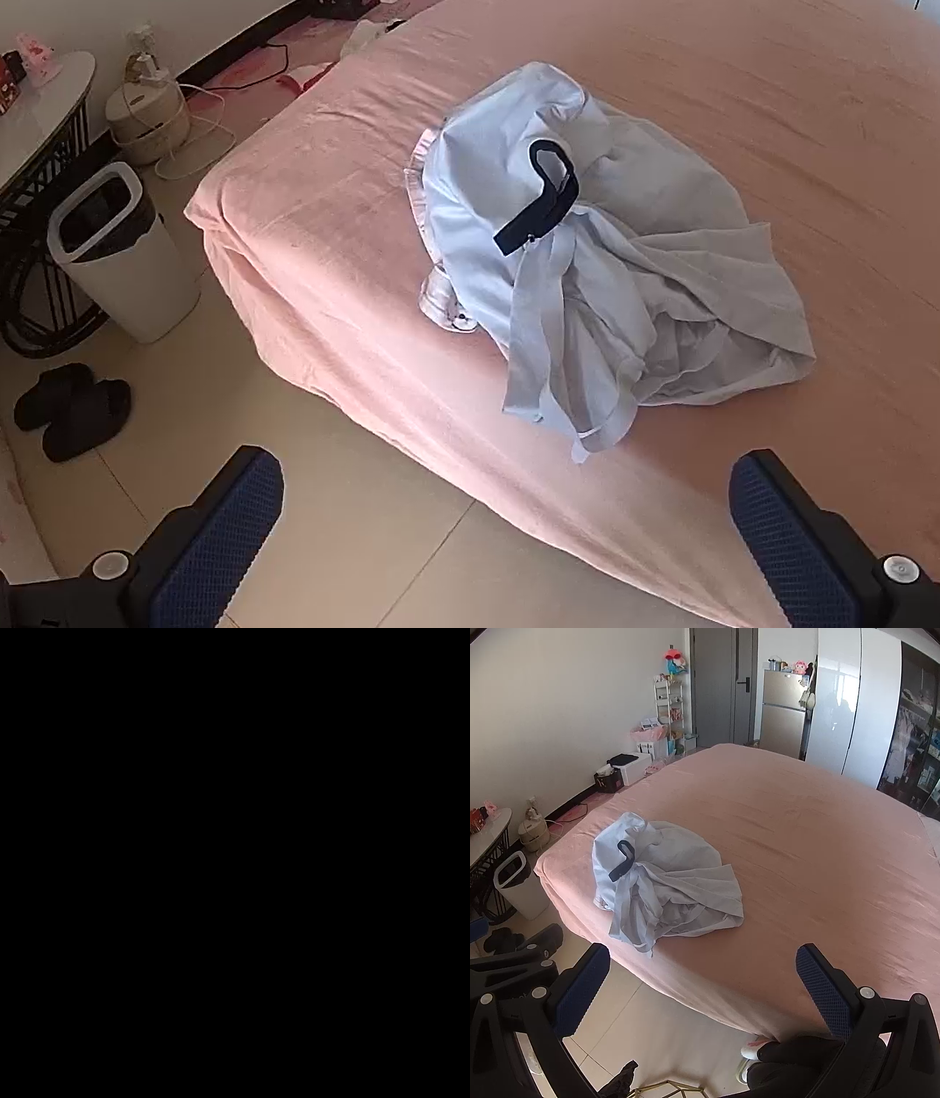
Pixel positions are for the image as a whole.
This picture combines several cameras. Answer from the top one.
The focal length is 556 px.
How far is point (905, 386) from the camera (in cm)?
44.6
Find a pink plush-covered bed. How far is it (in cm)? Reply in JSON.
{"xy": [909, 151], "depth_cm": 65.0}
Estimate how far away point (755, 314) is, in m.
0.429
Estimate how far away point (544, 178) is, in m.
0.392
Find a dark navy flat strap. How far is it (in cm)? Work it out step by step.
Location: (544, 202)
Edges: (524, 245), (561, 147)
Span in pixels = sqrt((561 - 524)^2 + (245 - 147)^2) = 105 px
True span ≈ 7.7 cm
Depth = focal length * true span / span in pixels = 556 * 7.7 / 105 = 40.8 cm
